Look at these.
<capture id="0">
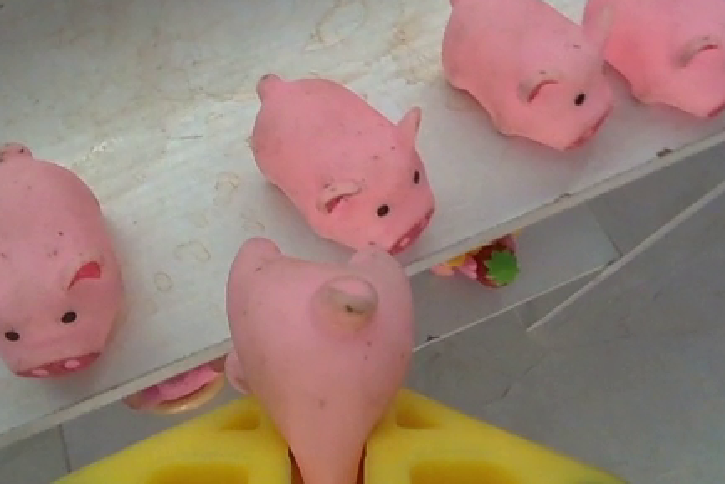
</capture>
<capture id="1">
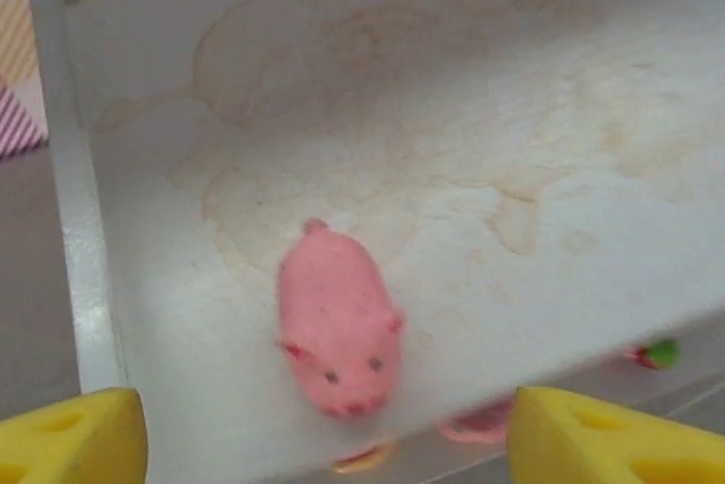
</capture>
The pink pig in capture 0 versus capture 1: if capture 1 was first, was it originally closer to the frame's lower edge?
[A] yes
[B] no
A

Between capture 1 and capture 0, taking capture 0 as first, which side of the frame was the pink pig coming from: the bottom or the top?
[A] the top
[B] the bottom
A

